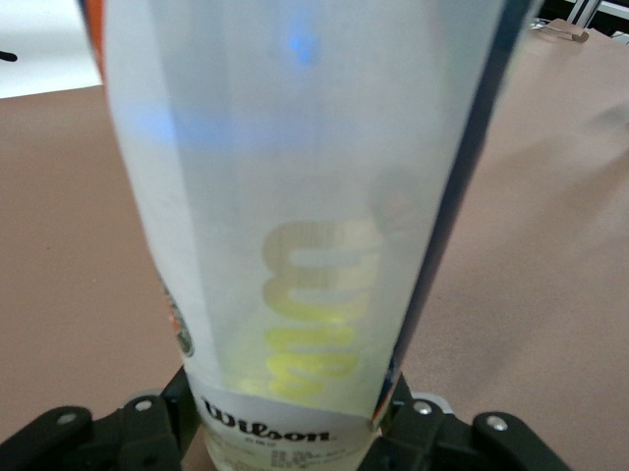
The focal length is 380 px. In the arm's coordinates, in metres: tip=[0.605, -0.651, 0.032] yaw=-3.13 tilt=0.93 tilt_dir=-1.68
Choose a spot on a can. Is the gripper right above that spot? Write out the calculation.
Can: at (296, 217)
Where the gripper would land: (287, 416)
Offset right in the image: about -0.009 m (as if seen from straight overhead; perspective puts the point's pixel right of the landing spot)
Offset up in the image: about -0.029 m (as if seen from straight overhead; perspective puts the point's pixel above the landing spot)
Image right, in the arm's axes = (cos(yaw), sin(yaw)) = (cos(-3.13), sin(-3.13)) = (-1.000, -0.012)
Image up, in the arm's axes = (-sin(yaw), cos(yaw)) = (0.012, -1.000)
Move = offset right * image right + offset up * image up = -0.009 * (-1.000, -0.012) + (-0.029) * (0.012, -1.000) = (0.009, 0.029) m
Target = tip + move = (0.605, -0.651) + (0.009, 0.029) = (0.614, -0.622) m
Length of the move = sqrt(0.009^2 + 0.029^2) = 0.030 m
Lined up (within 0.02 m)? 0.030 >= 0.02, so no
